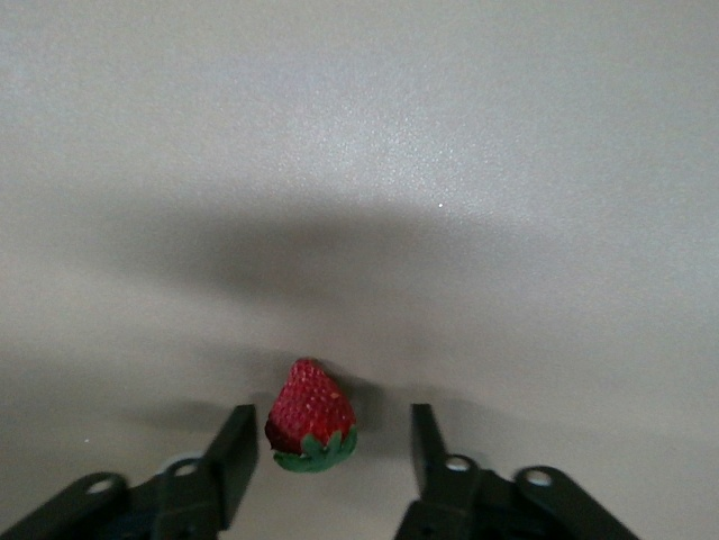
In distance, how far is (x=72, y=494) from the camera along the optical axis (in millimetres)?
104

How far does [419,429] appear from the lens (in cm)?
14.1

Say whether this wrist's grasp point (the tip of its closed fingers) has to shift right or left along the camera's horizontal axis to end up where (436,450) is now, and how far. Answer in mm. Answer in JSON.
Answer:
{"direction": "right", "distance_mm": 32}

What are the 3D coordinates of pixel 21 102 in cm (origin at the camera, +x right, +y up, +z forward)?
(-11.7, 5.8, 14.8)

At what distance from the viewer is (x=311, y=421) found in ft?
0.47

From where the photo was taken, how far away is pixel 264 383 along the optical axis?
16.4cm

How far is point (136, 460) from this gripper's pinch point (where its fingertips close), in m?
0.08

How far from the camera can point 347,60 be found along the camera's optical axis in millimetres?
144

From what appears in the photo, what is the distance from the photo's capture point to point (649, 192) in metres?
0.15

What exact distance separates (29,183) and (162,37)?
7.0 cm

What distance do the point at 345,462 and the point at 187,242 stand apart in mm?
103

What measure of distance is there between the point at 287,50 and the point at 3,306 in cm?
13.9

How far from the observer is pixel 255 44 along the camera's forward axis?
0.14 meters

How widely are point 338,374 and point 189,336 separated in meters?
0.06

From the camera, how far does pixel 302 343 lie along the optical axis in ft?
0.53

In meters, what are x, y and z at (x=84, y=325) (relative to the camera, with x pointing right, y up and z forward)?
(-0.103, -0.020, 0.160)

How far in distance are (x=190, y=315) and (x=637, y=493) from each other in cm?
18.5

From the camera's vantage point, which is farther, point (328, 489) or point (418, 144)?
point (328, 489)

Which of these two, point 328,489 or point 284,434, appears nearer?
point 284,434

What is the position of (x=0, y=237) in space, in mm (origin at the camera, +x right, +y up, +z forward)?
(-130, 12, 155)

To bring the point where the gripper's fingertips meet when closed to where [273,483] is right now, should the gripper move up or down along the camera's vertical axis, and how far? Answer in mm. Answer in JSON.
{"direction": "down", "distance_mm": 24}

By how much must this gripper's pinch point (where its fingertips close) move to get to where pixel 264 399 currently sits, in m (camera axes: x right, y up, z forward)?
(-0.026, 0.011, 0.001)

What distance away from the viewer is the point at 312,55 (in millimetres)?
144

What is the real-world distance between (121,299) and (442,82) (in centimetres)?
13.7
